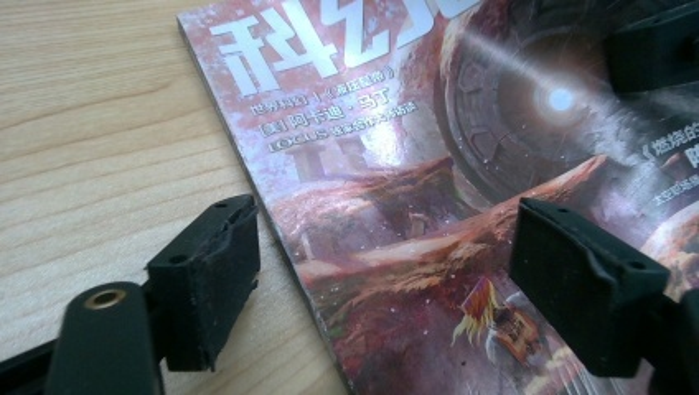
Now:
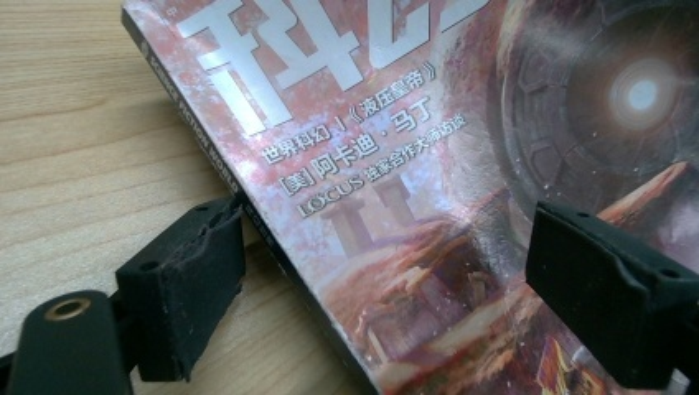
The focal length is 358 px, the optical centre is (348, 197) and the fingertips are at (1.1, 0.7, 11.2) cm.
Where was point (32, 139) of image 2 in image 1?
[114, 117]
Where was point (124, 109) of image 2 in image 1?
[184, 90]
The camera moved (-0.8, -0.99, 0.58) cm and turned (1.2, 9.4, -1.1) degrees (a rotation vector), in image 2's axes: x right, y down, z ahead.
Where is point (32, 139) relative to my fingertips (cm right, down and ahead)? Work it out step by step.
Same point in image 1: (114, 117)
Lens distortion: small
With the camera's turn undone = (114, 117) rotated by (-1.2, -9.4, 1.1) degrees = (23, 109)
Disparity in y = 109 - 139 = -30 px
Pixels from centre = 109 - 197 = -88 px
Depth = (focal length * move down - pixels from centre * move ahead) / disparity = (358 * (-0.99) - (-88) * 0.58) / (-30) = (-354.42 - (-51.04)) / (-30) = -303.38 / (-30) = 10.1 cm
Right of the camera = (x - centre x) * depth / focal length = (32 - 348) * 10.1 / 358 = -8.9 cm
Down from the camera = (y - centre y) * depth / focal length = (139 - 197) * 10.1 / 358 = -1.6 cm
From the fingertips = (right, down, depth) - fingertips = (-8.9, -1.6, 10.1) - (1.1, 0.7, 11.2) = (-10.0, -2.3, -1.1) cm
Between the fingers? no
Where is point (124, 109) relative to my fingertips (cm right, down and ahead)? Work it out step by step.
Same point in image 1: (184, 90)
Lens distortion: small
With the camera's turn undone = (184, 90) rotated by (-1.2, -9.4, 1.1) degrees = (110, 84)
Disparity in y = 84 - 109 = -25 px
Pixels from centre = 84 - 197 = -113 px
Depth = (focal length * move down - pixels from centre * move ahead) / disparity = (358 * (-0.99) - (-113) * 0.58) / (-25) = (-354.42 - (-65.54)) / (-25) = -288.88 / (-25) = 11.6 cm
Right of the camera = (x - centre x) * depth / focal length = (124 - 348) * 11.6 / 358 = -7.3 cm
Down from the camera = (y - centre y) * depth / focal length = (109 - 197) * 11.6 / 358 = -2.9 cm
From the fingertips = (right, down, depth) - fingertips = (-7.3, -2.9, 11.6) - (1.1, 0.7, 11.2) = (-8.4, -3.6, 0.4) cm
Between the fingers? no
